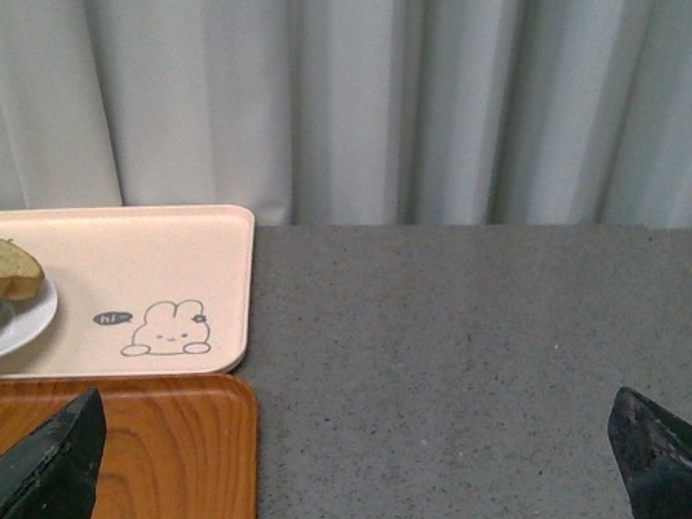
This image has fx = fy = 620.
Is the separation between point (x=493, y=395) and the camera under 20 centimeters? No.
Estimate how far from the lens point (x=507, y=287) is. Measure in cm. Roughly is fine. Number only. 56
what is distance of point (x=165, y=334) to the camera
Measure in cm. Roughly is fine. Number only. 48
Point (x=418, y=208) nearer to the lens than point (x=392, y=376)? No.
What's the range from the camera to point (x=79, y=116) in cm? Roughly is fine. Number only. 57
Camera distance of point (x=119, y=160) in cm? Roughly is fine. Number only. 62
